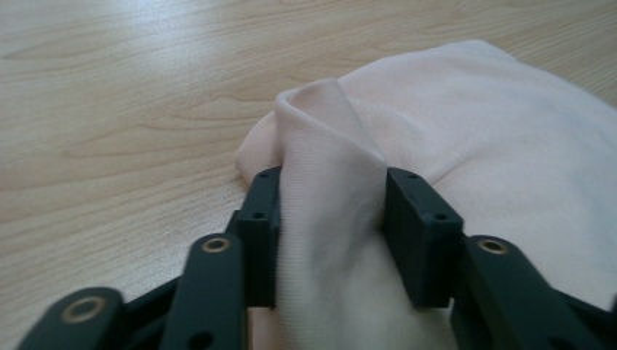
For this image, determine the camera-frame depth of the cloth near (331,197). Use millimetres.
86 mm
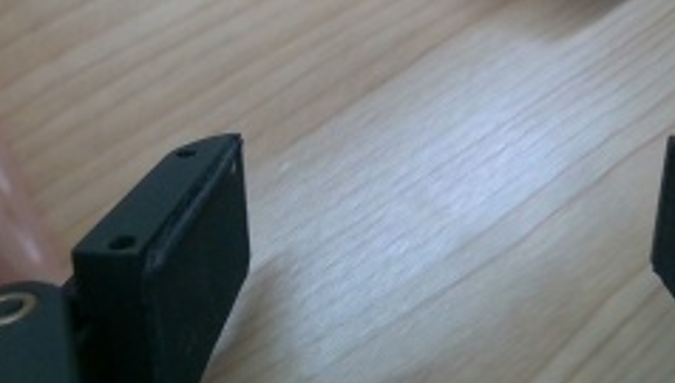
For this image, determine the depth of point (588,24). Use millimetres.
143 mm
